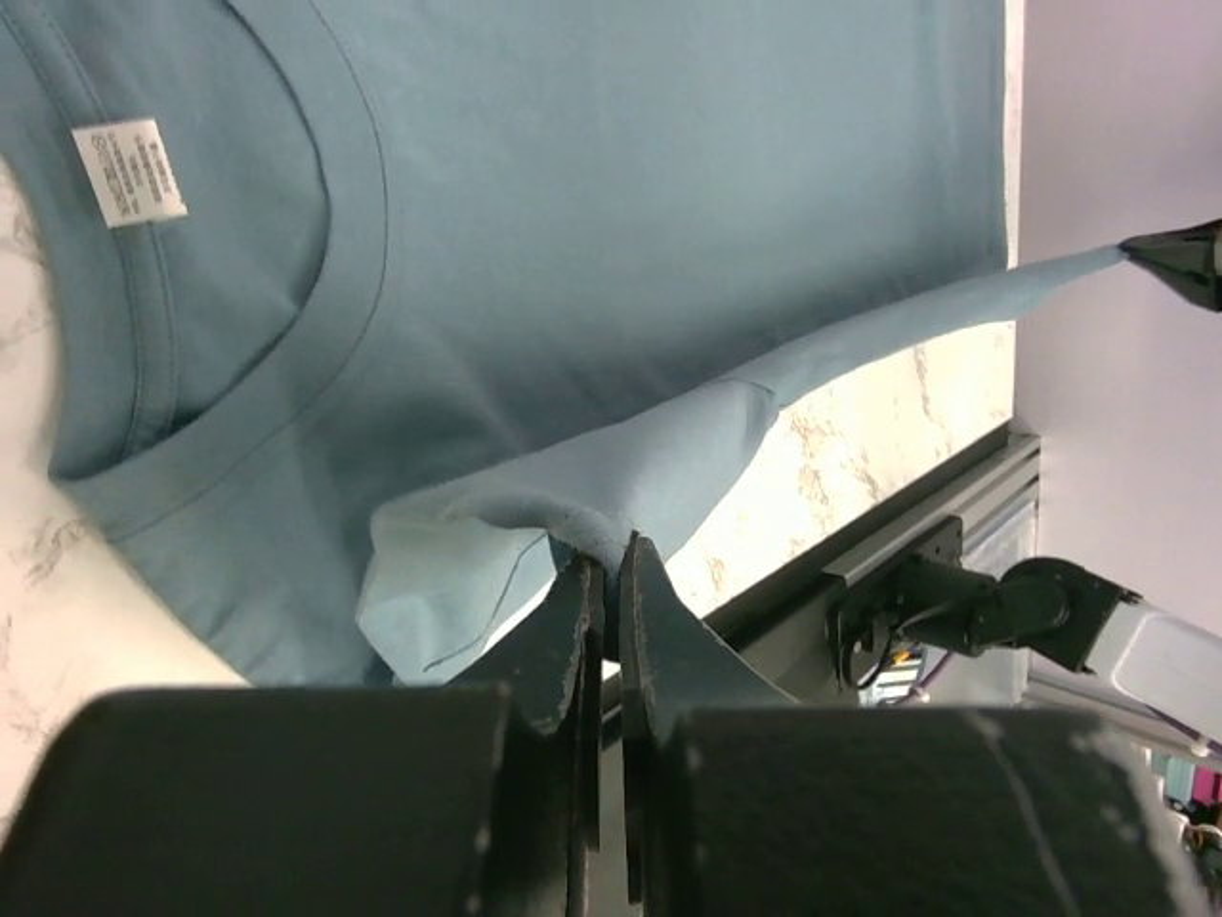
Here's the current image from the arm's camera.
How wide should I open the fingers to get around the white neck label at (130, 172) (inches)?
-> 0.9 in.
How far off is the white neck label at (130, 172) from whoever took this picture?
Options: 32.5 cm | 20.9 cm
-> 20.9 cm
